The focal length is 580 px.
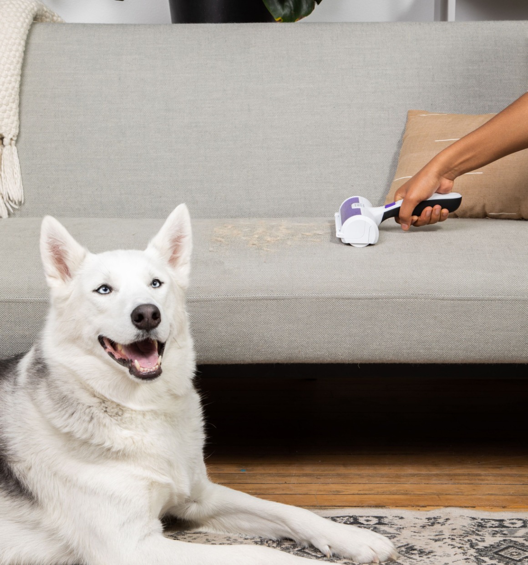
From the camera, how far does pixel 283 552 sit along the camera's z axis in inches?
51.4

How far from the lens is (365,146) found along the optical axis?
100 inches

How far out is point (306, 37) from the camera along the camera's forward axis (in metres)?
2.62

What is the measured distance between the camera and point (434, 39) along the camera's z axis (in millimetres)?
2592

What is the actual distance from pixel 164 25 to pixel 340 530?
2.27m

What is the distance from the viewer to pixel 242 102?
257 centimetres

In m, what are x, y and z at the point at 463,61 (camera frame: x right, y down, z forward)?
(0.87, -0.97, 2.54)

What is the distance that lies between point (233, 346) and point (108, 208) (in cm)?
115

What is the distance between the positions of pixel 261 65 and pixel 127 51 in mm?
606

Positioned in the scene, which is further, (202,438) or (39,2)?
(39,2)

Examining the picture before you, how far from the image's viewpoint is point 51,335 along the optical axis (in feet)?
4.61

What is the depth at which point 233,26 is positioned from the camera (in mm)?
2670

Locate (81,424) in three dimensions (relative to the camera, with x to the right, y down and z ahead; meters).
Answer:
(-0.42, 0.33, 1.34)

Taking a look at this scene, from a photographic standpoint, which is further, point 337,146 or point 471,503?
point 337,146

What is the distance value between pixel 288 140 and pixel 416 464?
144 cm

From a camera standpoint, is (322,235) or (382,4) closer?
(322,235)

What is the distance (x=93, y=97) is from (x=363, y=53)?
1213mm

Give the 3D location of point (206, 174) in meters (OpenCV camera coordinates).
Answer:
(-0.25, -0.47, 2.54)

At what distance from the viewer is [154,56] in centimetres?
260

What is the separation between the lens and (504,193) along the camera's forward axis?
211 cm

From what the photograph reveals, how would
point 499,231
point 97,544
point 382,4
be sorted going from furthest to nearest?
1. point 382,4
2. point 499,231
3. point 97,544

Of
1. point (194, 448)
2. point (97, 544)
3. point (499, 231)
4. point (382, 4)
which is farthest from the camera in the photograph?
point (382, 4)

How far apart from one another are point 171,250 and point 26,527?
2.46 feet
